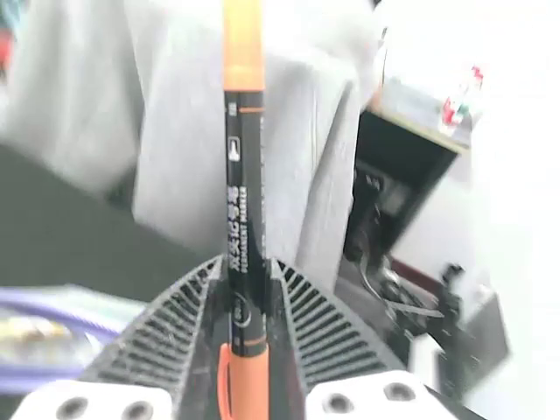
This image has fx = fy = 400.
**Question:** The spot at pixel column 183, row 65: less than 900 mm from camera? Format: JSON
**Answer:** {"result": true}

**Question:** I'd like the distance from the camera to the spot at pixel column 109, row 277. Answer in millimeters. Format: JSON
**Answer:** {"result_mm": 422}

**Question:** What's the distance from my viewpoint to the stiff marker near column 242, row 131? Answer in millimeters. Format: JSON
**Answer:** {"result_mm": 117}

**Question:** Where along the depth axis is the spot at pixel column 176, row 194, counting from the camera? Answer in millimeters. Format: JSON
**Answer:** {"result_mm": 605}

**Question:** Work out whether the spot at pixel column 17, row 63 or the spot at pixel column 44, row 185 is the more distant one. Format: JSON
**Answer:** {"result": "spot at pixel column 17, row 63"}

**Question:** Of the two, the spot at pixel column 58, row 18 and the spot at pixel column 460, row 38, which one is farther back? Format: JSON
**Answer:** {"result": "spot at pixel column 460, row 38"}

